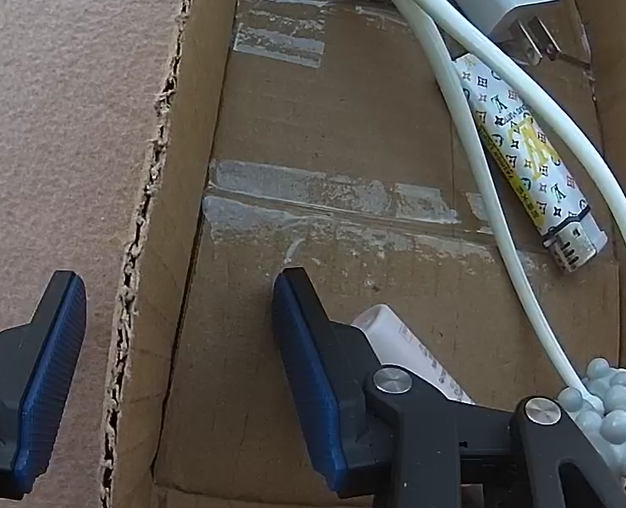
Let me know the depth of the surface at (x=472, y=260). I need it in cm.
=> 15.5 centimeters
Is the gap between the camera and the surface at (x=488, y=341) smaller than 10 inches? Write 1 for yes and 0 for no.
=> 1
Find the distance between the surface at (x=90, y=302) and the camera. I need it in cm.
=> 12.6 centimeters
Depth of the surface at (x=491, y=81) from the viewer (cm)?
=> 16.3 centimeters
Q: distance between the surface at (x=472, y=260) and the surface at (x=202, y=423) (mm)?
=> 89 millimeters
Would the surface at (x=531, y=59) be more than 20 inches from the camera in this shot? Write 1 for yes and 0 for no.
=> 0
